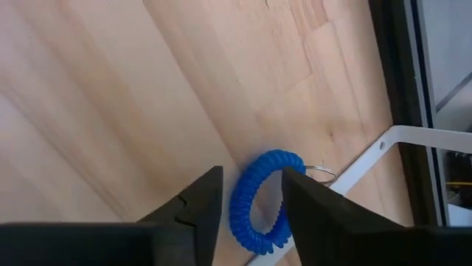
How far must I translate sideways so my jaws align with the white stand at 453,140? right 0.131 meters
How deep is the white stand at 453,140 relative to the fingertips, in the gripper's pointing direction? ~0.046 meters
